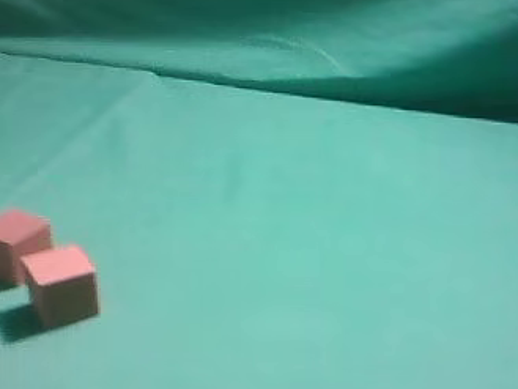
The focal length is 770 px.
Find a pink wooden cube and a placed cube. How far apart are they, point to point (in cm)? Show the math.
Pink wooden cube: at (11, 235), depth ≈ 42.9 cm
Placed cube: at (60, 274), depth ≈ 39.7 cm
Gap across the image ≈ 4.3 cm
Depth gap = 42.9 - 39.7 = 3.2 cm
Total distance = √(gap across the image² + depth gap²) = √(4.3² + 3.2²) = 5.4 cm
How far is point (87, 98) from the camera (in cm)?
66.3
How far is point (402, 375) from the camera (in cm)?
38.1
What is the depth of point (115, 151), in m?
0.580
